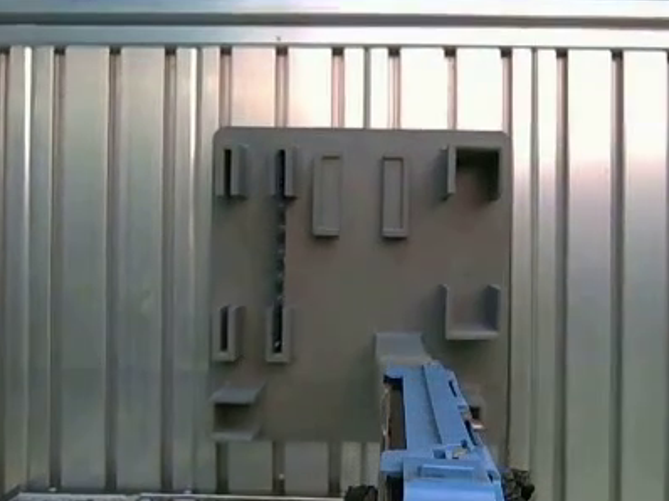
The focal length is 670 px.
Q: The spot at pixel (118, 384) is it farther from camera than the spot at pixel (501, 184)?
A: yes
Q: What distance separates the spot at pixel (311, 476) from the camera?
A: 47.2 centimetres
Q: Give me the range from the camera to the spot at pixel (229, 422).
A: 44.4 centimetres
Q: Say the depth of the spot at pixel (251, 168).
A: 46.3 centimetres
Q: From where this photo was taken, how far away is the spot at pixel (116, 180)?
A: 48.3 centimetres
